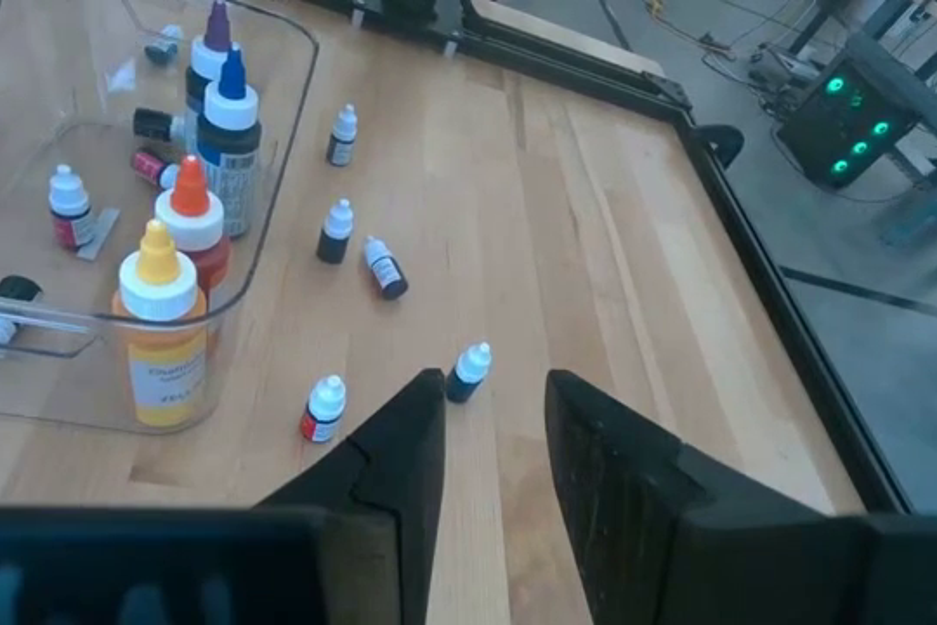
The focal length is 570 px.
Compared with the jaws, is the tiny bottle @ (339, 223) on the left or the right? left
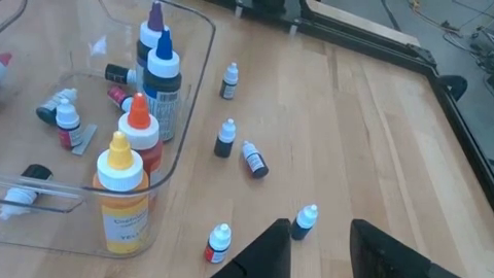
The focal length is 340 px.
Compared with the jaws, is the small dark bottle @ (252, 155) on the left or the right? left
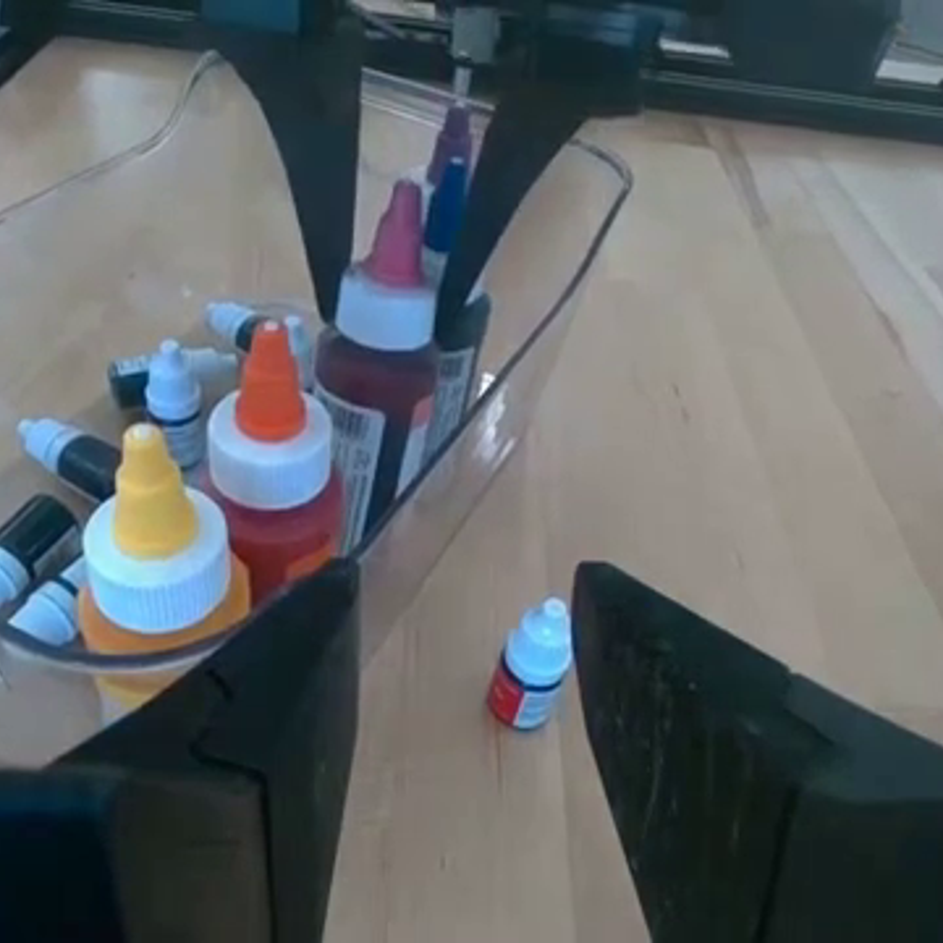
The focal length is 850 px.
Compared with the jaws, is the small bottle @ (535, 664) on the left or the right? right
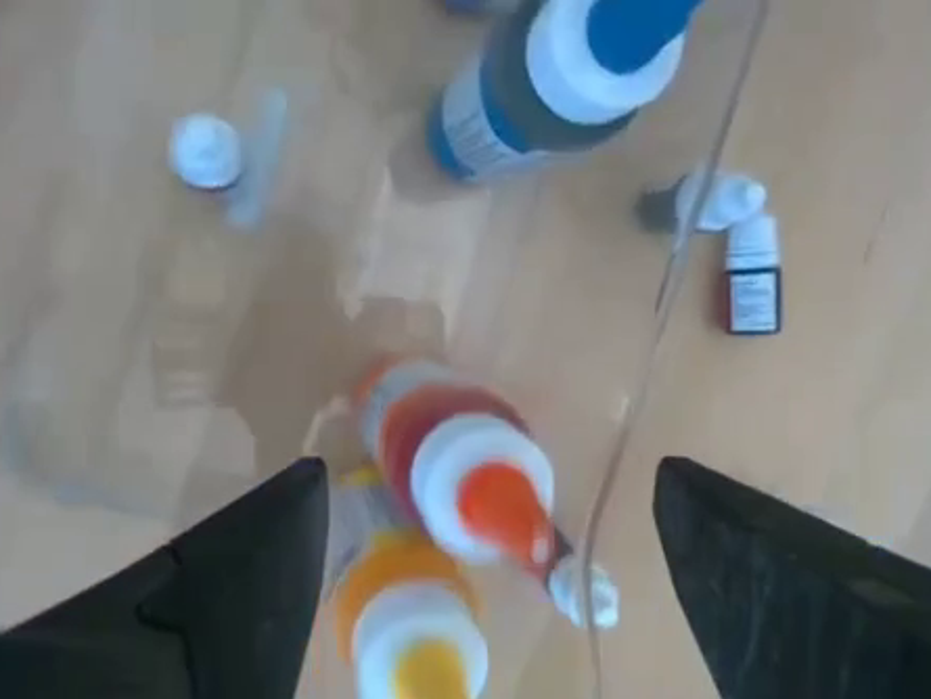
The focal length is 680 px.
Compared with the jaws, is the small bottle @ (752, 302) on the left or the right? right
